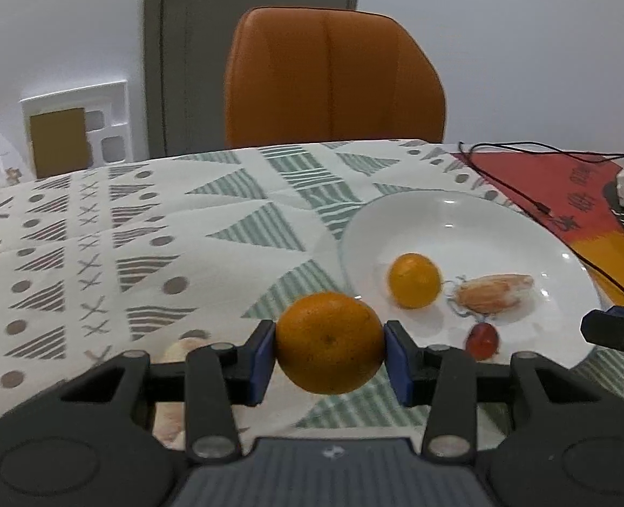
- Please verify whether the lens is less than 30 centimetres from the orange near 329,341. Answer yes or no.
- yes
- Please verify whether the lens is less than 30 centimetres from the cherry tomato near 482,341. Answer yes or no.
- yes
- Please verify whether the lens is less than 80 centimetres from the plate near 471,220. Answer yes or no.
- yes
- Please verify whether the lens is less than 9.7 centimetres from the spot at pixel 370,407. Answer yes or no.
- no
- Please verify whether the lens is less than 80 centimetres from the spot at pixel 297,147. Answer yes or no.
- yes
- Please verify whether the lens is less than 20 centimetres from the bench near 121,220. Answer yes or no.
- no
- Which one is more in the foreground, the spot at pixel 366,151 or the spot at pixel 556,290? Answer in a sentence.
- The spot at pixel 556,290 sits closer.
